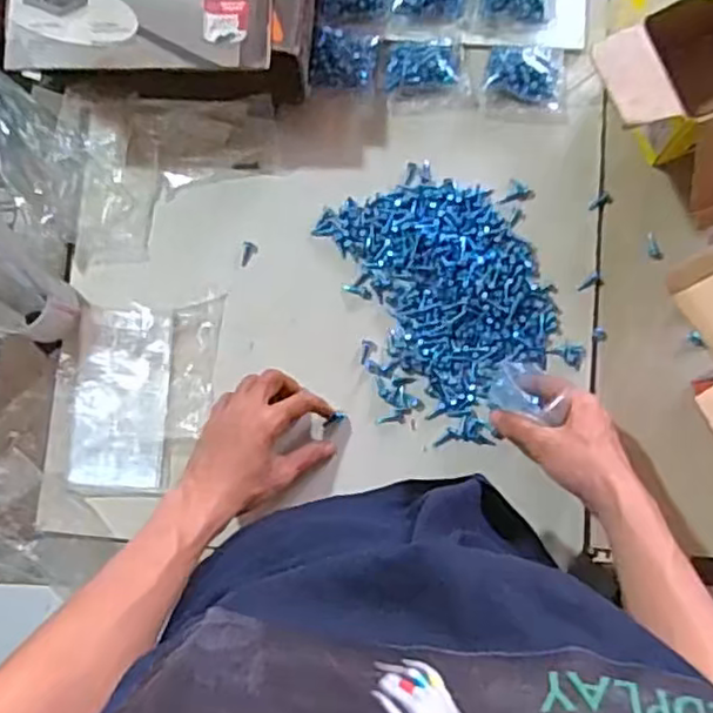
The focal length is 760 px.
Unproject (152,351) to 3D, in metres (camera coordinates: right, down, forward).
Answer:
(-0.180, -0.004, 0.676)

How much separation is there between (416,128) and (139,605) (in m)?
0.47

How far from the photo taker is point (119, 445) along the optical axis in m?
0.67

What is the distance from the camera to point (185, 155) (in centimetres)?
69.7

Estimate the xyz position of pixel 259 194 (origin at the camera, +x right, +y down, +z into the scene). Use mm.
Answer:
(-88, -148, 697)

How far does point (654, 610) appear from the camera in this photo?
0.45 metres

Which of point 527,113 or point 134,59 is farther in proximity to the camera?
point 527,113

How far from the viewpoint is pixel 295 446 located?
2.155ft

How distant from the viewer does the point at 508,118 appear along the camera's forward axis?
2.300 ft

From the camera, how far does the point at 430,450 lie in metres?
0.66

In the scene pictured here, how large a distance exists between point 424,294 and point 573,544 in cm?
24.9

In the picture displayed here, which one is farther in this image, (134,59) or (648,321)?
(648,321)

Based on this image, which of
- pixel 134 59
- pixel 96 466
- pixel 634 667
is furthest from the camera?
pixel 96 466

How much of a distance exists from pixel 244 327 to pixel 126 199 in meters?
0.16

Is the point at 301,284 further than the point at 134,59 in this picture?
Yes

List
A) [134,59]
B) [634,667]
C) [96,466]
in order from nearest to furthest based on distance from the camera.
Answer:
[634,667]
[134,59]
[96,466]

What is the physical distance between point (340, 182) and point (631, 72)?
25.9 centimetres

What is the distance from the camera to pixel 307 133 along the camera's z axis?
2.296ft

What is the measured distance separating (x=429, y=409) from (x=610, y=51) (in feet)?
1.05

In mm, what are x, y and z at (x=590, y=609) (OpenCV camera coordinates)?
(103, 111, 334)

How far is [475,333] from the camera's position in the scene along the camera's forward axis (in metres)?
0.67

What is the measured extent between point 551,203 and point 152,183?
1.185 feet

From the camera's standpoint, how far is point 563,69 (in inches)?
27.40
